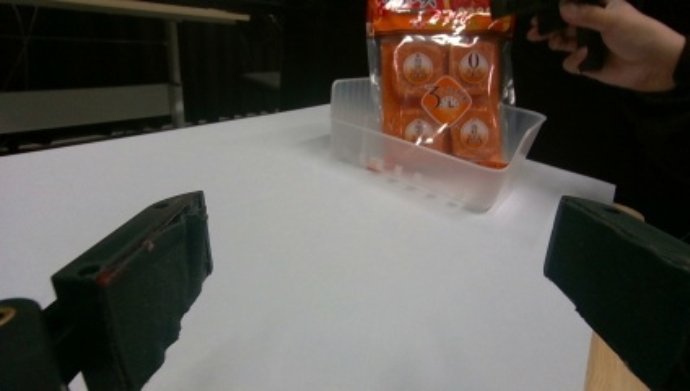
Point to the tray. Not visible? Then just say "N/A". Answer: (x=432, y=166)
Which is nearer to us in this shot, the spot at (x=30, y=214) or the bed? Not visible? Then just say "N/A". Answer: N/A
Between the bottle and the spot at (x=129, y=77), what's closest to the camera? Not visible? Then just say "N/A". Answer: N/A
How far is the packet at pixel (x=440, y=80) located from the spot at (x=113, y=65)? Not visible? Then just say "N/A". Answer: Approximately 183.5 cm
